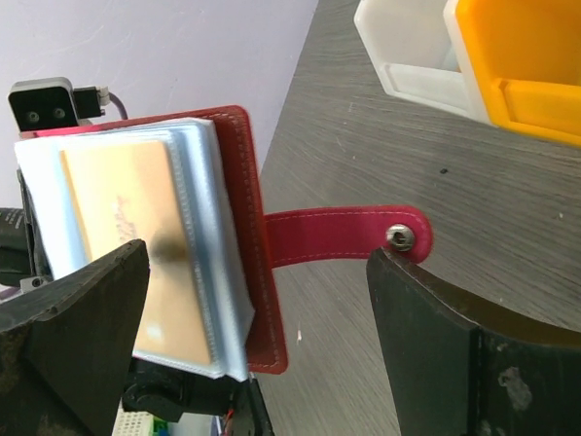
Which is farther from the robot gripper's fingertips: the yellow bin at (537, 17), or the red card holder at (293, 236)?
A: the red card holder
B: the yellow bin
B
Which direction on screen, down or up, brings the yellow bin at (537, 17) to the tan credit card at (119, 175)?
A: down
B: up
A
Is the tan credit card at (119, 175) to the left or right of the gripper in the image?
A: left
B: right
A
